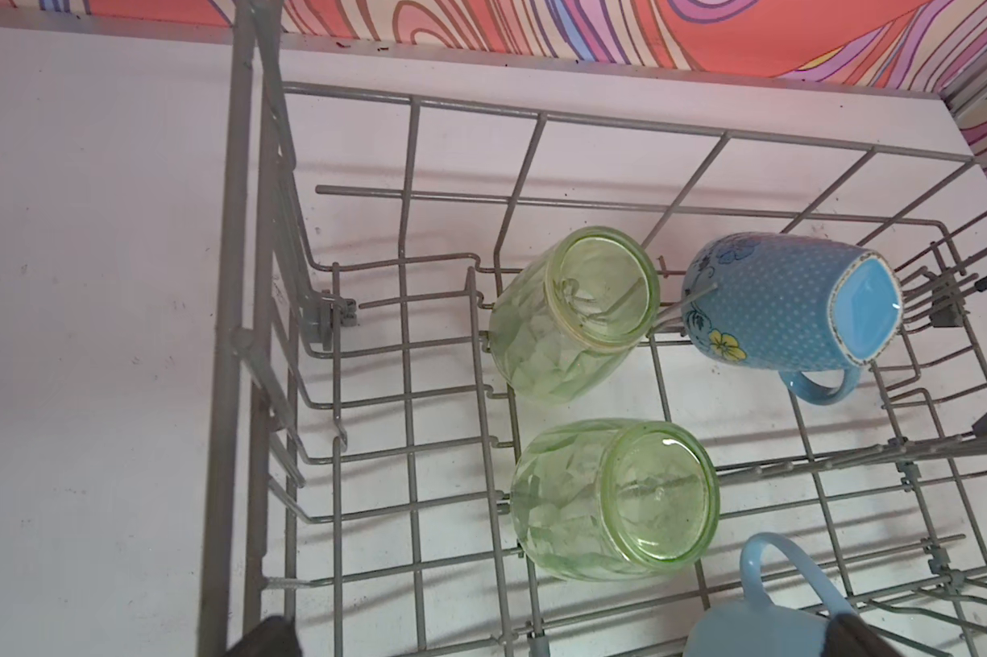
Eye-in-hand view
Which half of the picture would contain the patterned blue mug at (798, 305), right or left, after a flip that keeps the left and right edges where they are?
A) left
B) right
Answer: B) right
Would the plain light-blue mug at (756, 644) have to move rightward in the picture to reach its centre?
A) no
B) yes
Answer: A) no
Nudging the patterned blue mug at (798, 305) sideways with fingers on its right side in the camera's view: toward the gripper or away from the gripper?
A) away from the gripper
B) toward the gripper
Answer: B) toward the gripper
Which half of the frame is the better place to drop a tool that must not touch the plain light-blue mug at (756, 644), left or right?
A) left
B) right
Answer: A) left
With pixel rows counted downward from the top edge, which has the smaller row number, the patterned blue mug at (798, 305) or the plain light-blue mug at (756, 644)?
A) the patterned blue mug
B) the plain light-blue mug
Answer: A) the patterned blue mug
